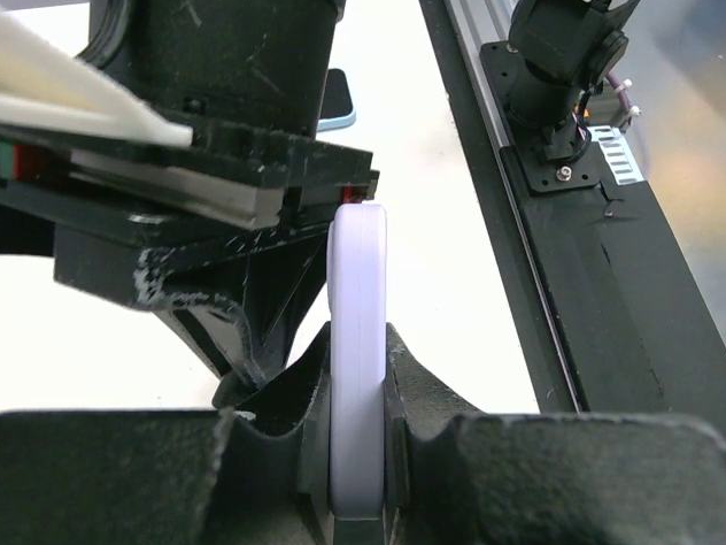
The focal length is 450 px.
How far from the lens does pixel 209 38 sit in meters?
0.09

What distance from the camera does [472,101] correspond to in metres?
0.49

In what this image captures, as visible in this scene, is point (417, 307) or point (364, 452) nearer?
point (364, 452)

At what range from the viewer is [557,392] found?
36.2cm

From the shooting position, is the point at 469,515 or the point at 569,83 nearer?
the point at 469,515

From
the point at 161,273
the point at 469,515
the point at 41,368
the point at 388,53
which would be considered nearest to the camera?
the point at 469,515

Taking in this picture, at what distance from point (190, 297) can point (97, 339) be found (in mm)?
335

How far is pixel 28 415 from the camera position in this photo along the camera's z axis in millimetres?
35

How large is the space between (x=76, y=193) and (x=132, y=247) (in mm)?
16

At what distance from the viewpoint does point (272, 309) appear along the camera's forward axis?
0.14 metres

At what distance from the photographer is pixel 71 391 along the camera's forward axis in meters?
0.36

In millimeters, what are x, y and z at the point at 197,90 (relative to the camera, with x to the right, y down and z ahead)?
(-36, -39, 97)

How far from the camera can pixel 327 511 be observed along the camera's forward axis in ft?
0.29

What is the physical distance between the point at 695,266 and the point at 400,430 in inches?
17.78

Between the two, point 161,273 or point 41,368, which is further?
point 41,368

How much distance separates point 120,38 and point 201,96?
0.02 m

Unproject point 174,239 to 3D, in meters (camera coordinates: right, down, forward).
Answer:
(-0.034, -0.006, 0.082)

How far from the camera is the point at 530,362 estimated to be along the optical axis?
371mm

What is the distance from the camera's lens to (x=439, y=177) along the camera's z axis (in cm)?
44.4

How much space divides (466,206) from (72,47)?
0.47 meters

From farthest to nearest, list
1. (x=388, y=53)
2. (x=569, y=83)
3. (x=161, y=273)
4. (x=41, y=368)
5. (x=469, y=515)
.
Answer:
(x=388, y=53) → (x=569, y=83) → (x=41, y=368) → (x=161, y=273) → (x=469, y=515)

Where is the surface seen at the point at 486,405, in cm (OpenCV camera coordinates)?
(9.8, 10.5, 35.5)
